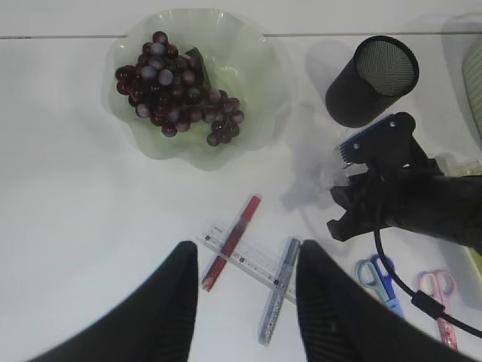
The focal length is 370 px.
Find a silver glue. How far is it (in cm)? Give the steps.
Position in the image: (276, 297)
Endpoints: (261, 344), (297, 238)
Size in pixels = sqrt((297 - 261)**2 + (344 - 238)**2) = 112 px
Actual size ~ 13.2 cm
Distance = focal length * actual size / size in pixels = 370 * 13.2 / 112 = 43.6 cm
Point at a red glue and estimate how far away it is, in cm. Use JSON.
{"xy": [233, 240], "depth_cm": 46.6}
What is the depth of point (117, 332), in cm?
7.0
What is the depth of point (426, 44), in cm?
59.0
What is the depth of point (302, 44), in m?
0.56
